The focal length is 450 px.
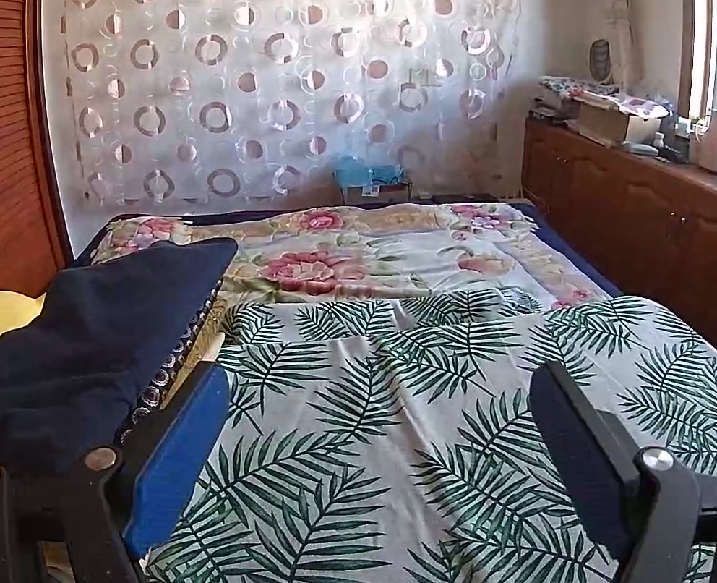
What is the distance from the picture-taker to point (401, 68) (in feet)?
5.992

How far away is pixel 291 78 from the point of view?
1785 millimetres

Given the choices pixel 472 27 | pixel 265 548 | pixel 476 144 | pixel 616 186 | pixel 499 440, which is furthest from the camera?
pixel 476 144

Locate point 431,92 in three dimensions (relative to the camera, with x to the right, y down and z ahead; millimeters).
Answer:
(331, -915, 1893)

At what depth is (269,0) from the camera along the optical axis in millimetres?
1589

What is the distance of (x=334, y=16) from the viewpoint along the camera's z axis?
167.3 centimetres

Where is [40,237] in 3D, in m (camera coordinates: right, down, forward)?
(-0.869, -0.125, 0.984)

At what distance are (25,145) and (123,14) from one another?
1035 millimetres

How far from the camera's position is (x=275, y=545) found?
0.241 meters

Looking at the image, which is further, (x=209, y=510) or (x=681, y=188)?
(x=681, y=188)

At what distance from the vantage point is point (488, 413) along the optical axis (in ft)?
1.116

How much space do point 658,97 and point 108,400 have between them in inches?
83.96

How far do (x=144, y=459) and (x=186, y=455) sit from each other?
1.5 cm

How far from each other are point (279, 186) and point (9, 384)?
1.861 metres

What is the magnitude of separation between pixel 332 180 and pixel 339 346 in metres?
1.728

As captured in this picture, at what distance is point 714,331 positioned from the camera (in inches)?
42.68

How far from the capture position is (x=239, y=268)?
1.149 meters

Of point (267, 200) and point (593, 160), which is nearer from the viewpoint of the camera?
point (593, 160)

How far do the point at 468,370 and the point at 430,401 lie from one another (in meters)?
0.054

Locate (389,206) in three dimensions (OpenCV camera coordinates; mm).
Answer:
(106, -288, 1496)

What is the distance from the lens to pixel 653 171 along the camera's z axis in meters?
1.286

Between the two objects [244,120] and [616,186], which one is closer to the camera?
[616,186]

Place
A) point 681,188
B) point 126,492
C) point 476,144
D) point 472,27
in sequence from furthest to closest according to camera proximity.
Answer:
point 476,144, point 472,27, point 681,188, point 126,492
